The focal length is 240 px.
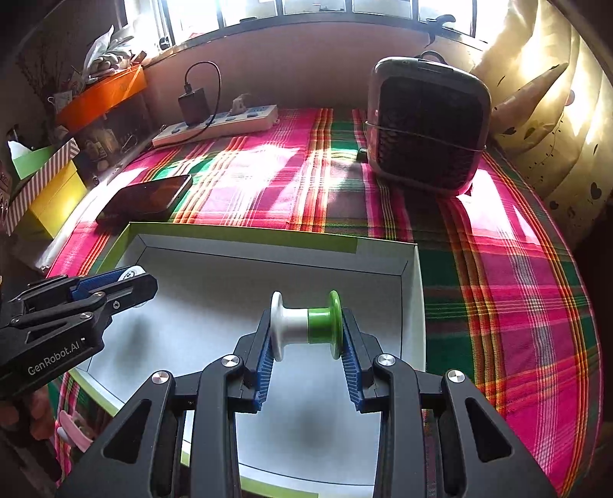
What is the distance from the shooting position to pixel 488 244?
0.569 feet

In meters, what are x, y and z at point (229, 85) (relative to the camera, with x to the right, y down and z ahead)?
(-0.172, -0.393, 0.415)

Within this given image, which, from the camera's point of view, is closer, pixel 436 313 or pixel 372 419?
pixel 372 419

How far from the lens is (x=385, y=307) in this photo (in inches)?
5.82

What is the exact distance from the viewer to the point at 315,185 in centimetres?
23.5

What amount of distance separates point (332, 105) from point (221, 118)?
9.14 inches

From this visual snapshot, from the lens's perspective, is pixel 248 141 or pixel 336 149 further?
pixel 248 141

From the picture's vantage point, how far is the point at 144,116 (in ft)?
1.432

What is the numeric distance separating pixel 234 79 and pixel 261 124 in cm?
21.7

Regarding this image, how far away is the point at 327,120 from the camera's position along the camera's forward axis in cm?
35.8

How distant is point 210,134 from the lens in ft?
1.163

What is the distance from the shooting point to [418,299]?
0.381ft

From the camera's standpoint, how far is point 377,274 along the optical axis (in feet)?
0.534

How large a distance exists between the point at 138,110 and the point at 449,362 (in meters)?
0.751

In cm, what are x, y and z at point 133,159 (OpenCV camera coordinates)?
(-36.5, -20.7, 37.2)

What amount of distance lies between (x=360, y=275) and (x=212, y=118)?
38.8 centimetres

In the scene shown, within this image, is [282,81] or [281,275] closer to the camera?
[281,275]
